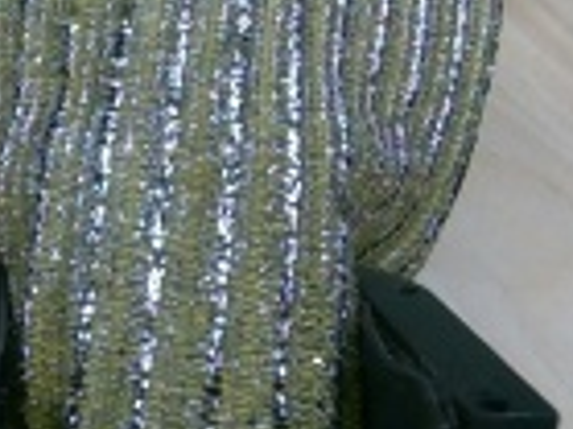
How far is the glittery scouring sponge at [208, 179] away from the surface at [496, 319] (inches)?
=> 4.6
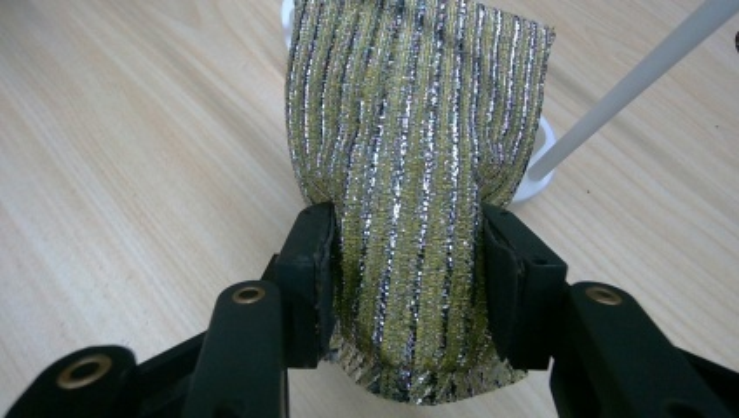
How far is the surface at [143, 133] away from the glittery gold-and-silver striped sponge at [417, 131] (inches)?
=> 6.5
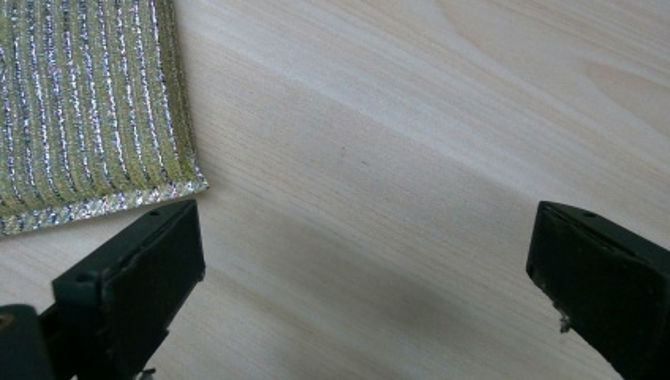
How far is the surface at [508, 68] away from the surface at [463, 301] (inches)?
=> 3.9
